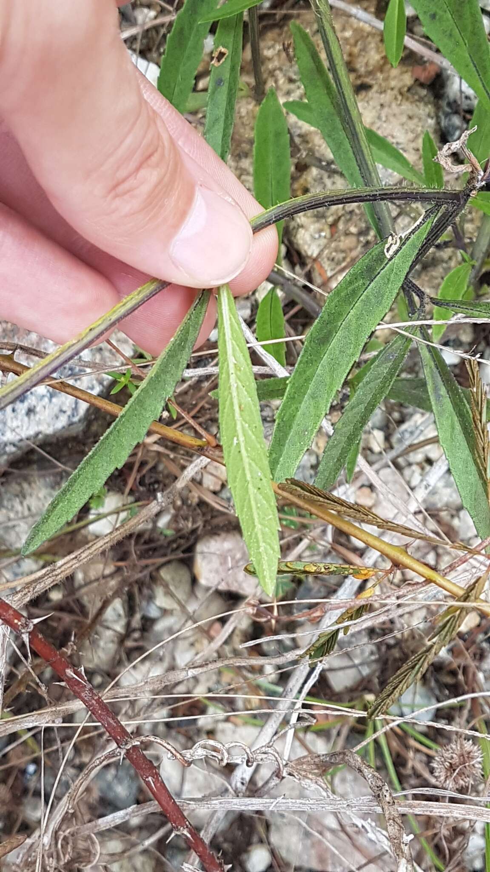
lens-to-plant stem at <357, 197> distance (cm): 13.6
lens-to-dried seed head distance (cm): 18.8
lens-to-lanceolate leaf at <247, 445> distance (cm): 12.5
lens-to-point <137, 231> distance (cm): 15.6
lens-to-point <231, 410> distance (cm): 12.6
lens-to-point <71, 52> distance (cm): 12.9
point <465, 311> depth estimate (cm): 15.6
